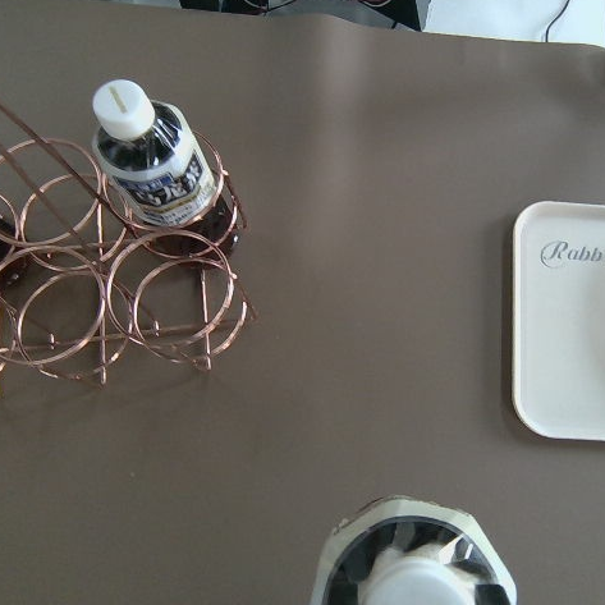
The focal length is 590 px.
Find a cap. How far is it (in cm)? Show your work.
Position in the image: (123, 106)
Edge pixels: (99, 122), (148, 97)
Size in the image = sqrt((148 - 99)^2 + (122 - 97)^2) = 55 px
Actual size ≈ 3.0 cm
Depth = focal length * actual size / size in the image = 590 * 3.0 / 55 = 32.2 cm
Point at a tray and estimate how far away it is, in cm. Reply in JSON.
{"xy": [592, 375], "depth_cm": 52.8}
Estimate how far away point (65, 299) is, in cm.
51.7
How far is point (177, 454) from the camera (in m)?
0.487
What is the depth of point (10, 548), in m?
0.458
